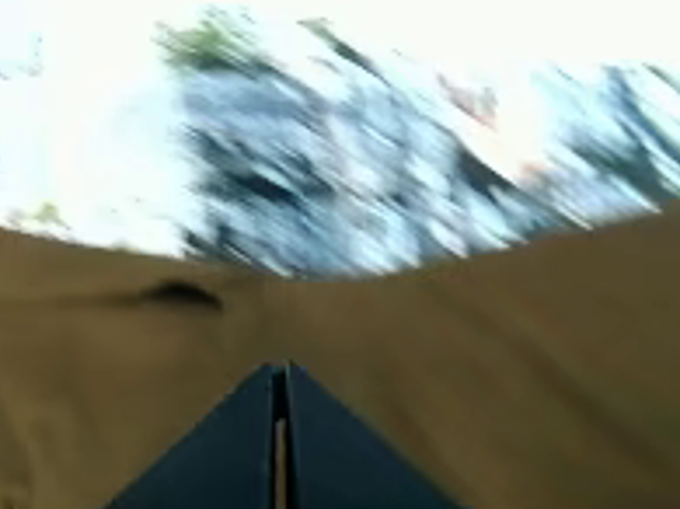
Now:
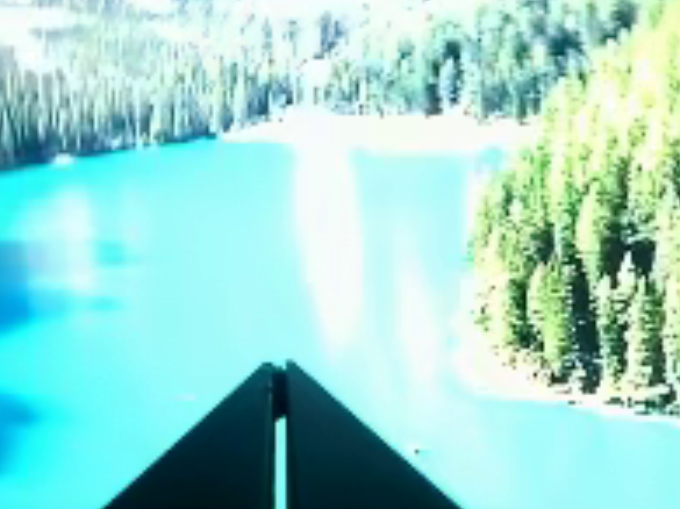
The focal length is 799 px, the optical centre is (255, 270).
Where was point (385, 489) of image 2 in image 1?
on the gripper
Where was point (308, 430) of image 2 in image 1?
on the gripper
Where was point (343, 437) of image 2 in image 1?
on the gripper
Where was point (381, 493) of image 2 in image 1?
on the gripper
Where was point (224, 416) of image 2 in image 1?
on the gripper
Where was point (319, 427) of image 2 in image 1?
on the gripper
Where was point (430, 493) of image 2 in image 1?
on the gripper
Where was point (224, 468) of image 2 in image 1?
on the gripper
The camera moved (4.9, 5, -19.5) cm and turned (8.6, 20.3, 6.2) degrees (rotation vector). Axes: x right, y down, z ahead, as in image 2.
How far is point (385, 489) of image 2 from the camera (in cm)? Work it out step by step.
Same point in image 1: it moves with the camera, so can't triangulate
Estimated depth ~ 10.9 cm
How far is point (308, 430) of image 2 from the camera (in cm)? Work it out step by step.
Same point in image 1: it moves with the camera, so can't triangulate
Estimated depth ~ 13.0 cm
